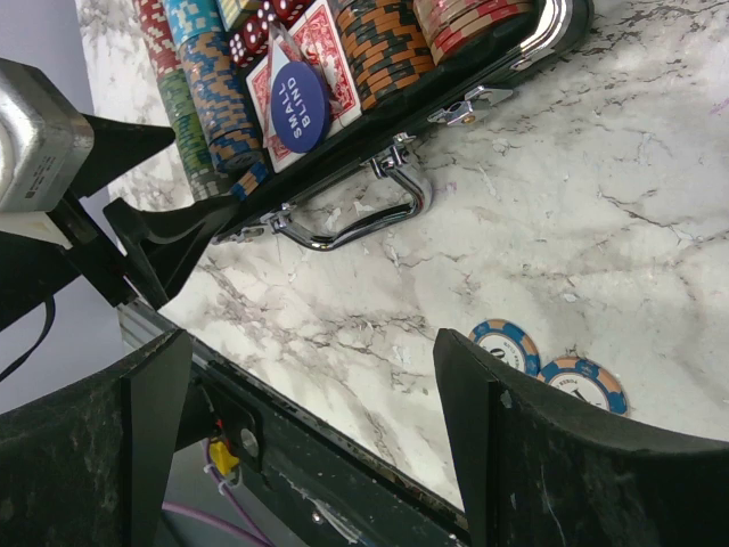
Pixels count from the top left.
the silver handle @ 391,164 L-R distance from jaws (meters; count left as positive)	-0.034
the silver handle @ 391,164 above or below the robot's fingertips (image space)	above
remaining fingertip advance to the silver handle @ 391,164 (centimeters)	11.2
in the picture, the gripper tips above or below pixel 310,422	above
